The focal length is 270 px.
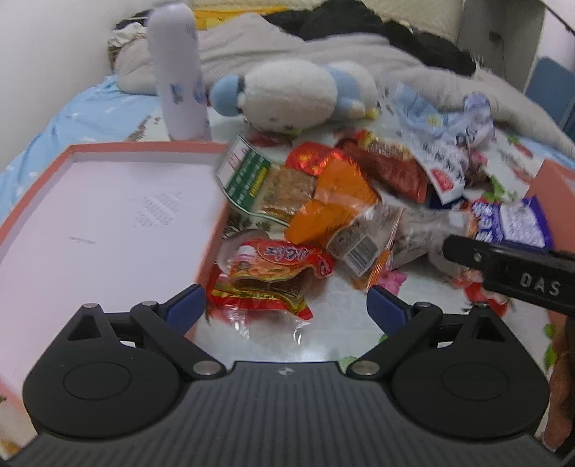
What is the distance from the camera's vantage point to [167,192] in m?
0.294

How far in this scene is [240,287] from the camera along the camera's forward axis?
0.716ft

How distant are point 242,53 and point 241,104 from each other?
25.1cm

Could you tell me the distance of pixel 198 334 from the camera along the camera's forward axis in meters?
0.192

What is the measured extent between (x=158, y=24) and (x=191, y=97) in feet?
0.338

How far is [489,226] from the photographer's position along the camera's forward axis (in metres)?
0.242

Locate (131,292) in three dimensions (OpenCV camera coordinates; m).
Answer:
(-0.140, 0.059, 0.208)

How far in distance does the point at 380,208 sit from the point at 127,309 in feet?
0.811

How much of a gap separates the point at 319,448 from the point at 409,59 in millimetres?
735

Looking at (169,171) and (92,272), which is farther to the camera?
(169,171)

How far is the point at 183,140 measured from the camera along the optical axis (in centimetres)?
31.8

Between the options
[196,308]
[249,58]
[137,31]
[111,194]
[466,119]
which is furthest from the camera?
[137,31]

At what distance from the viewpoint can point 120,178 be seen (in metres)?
0.308

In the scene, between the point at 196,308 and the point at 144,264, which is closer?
the point at 196,308

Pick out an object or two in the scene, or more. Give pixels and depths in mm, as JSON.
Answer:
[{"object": "green-labelled cracker pack", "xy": [259, 180], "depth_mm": 287}, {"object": "red noodle-style packet", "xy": [271, 278], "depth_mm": 206}, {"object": "tall white bottle", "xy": [180, 75], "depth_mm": 252}, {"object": "orange packet", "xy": [334, 201], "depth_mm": 240}, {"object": "white plush toy", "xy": [291, 93], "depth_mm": 310}]

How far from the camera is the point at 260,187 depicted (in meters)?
0.282

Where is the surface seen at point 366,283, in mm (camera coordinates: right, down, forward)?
(70, 50, 229)

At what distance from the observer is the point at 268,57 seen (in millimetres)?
469
